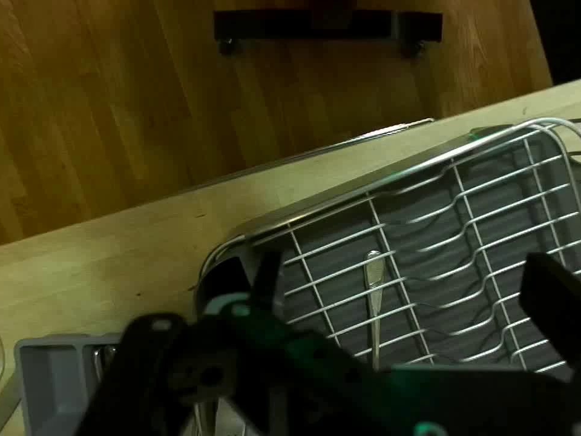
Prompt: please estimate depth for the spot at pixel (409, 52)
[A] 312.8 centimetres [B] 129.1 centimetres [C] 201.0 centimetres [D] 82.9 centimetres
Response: B

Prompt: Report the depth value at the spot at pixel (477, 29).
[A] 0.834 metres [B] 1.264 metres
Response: B

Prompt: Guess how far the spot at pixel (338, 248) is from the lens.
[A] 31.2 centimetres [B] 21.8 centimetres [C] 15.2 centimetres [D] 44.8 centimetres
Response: D

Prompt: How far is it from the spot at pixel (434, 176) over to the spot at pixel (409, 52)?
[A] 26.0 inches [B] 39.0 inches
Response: B

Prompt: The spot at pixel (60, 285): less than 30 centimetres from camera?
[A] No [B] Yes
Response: A

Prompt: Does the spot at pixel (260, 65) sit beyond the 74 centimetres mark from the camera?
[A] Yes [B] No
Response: A

